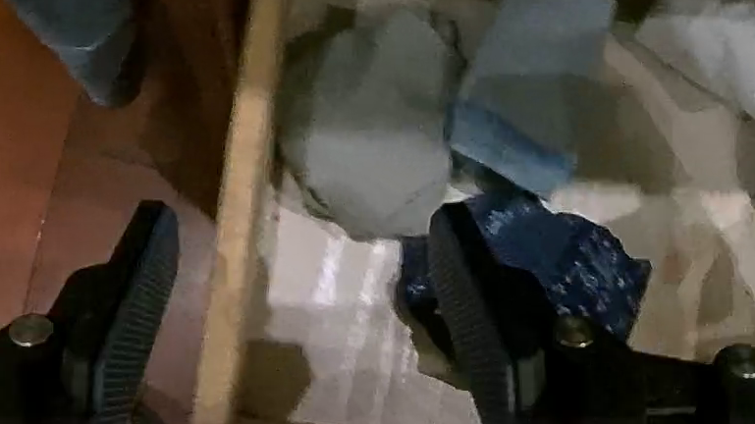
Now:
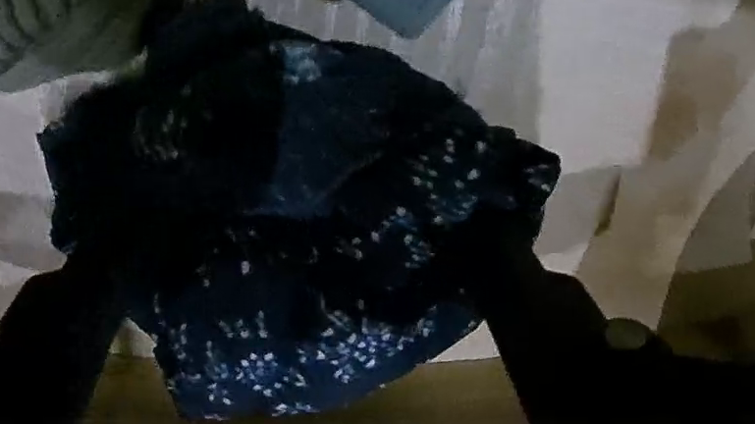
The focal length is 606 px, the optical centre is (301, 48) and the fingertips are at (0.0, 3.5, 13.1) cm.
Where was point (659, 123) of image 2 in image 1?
[666, 266]
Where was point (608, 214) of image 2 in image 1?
[648, 318]
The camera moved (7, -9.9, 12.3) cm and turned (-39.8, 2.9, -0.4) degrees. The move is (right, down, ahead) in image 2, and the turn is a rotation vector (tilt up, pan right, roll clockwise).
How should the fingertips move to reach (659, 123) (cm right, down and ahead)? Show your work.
Match in image 1: (666, 266)
Lens distortion: too large to triangulate
Depth by eye ~ 15.3 cm
Right of the camera ~ 10.4 cm
Down from the camera ~ 2.2 cm
Offset = (right, down, depth) - fingertips = (10.4, 2.2, 15.3) - (0.0, 3.5, 13.1) = (10.4, -1.3, 2.2) cm
If I closed now, would that point be between the fingertips? no
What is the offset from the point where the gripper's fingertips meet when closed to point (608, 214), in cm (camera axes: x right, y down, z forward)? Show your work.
Match in image 1: (648, 318)
Lens distortion: too large to triangulate
Depth by eye ~ 16.1 cm
Right of the camera ~ 9.2 cm
Down from the camera ~ 5.0 cm
Offset = (right, down, depth) - fingertips = (9.2, 5.0, 16.1) - (0.0, 3.5, 13.1) = (9.2, 1.5, 3.0) cm
If I closed now, would that point be between the fingertips? no
